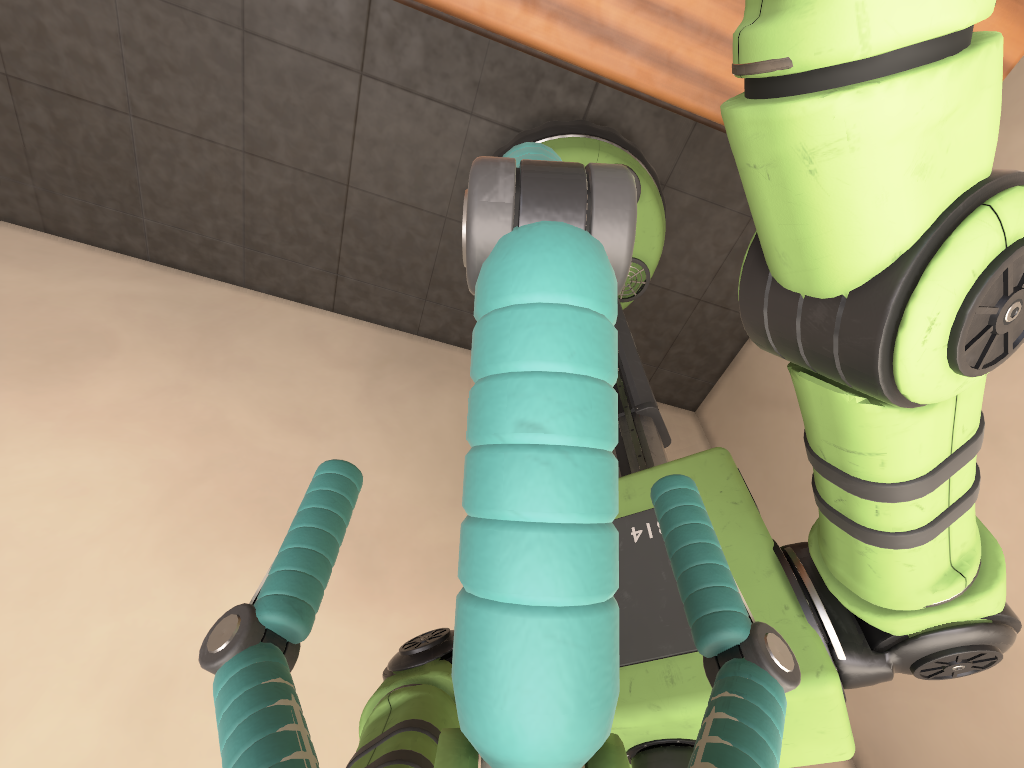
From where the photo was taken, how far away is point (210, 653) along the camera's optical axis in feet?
0.334

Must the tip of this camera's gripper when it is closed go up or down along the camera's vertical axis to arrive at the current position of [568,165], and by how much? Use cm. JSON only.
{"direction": "up", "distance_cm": 2.7}

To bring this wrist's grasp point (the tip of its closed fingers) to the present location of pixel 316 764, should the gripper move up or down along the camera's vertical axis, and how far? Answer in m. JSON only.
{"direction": "down", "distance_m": 0.059}

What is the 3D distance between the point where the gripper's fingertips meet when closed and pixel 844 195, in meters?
0.125

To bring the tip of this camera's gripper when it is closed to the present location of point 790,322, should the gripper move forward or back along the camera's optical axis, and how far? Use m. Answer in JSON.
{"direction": "forward", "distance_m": 0.074}

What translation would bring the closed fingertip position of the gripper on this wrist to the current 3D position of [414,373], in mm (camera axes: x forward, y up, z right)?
(1469, 40, -321)

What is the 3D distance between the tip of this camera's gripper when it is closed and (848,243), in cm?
13.0

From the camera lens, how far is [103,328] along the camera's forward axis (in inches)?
52.07

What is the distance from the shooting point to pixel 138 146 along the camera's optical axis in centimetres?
140.0

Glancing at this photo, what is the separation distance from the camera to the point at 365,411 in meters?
1.396

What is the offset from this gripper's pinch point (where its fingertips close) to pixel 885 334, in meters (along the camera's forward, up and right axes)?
(0.040, 0.023, 0.131)

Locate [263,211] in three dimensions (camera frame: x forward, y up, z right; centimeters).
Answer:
(150.9, 53.5, -77.0)

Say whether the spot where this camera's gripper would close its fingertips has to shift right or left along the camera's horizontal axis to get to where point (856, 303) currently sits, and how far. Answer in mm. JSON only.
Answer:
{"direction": "right", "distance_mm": 124}

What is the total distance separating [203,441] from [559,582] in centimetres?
134.0

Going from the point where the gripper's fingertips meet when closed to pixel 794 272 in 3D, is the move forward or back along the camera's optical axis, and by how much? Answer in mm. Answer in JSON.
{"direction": "forward", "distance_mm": 59}

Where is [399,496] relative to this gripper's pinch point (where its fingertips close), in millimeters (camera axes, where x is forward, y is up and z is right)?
(1077, -274, -280)

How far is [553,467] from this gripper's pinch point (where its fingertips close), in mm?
93

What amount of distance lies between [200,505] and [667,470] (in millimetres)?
991

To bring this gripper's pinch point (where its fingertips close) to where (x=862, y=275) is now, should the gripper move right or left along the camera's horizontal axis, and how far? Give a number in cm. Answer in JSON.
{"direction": "right", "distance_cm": 12.3}
